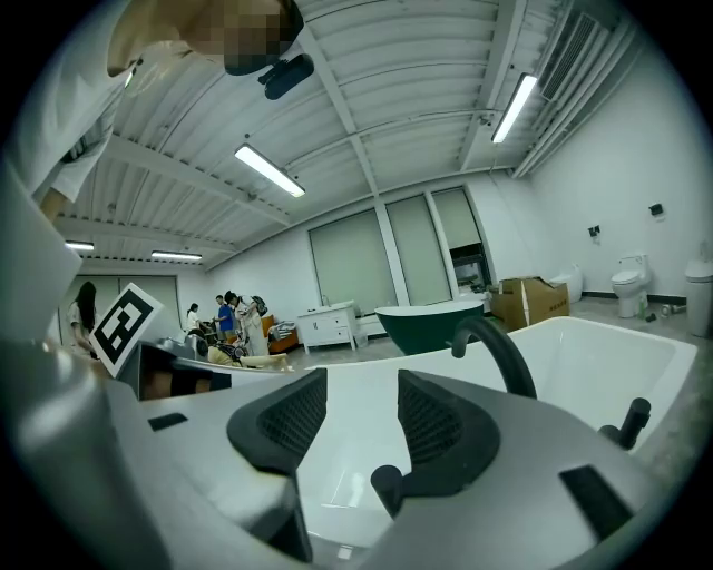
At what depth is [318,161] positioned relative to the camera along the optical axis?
207.5 cm

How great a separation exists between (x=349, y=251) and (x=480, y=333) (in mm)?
3326

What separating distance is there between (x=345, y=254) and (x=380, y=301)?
46.47 inches

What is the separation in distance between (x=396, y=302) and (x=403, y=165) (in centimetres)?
250.1

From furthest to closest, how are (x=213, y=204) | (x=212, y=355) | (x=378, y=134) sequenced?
1. (x=213, y=204)
2. (x=378, y=134)
3. (x=212, y=355)

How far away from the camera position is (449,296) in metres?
2.910

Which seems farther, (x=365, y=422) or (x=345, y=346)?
(x=345, y=346)

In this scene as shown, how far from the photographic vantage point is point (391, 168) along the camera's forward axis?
2.555 metres

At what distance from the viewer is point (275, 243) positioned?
3.713 meters

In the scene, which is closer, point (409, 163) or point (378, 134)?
point (378, 134)

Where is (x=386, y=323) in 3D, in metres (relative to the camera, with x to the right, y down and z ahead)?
(0.295, 0.436, 1.832)

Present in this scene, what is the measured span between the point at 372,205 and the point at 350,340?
2608 mm

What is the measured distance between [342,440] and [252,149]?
89.63 inches

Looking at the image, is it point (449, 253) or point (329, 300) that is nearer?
point (449, 253)

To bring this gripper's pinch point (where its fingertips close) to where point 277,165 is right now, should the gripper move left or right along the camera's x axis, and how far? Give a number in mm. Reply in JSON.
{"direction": "left", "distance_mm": 1125}

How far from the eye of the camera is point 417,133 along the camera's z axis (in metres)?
1.798

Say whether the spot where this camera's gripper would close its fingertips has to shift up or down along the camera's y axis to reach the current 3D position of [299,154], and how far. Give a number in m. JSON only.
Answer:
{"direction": "up", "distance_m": 1.796}

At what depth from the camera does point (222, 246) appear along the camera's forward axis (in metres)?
3.401

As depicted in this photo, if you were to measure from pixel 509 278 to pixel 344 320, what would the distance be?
8.322 ft

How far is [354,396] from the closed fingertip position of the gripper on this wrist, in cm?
65.4

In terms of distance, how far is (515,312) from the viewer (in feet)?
5.444

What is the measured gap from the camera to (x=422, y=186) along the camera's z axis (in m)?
2.917

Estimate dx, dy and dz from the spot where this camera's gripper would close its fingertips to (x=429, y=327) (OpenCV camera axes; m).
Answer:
(0.723, 0.393, 1.511)

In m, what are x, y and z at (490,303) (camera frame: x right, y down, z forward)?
(2.218, 0.321, 2.408)

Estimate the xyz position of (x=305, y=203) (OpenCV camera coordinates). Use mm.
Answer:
(-1056, -1600, 3025)

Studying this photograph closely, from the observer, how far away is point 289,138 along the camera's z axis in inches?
60.66

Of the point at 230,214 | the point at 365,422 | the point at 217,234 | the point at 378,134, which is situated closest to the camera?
the point at 365,422
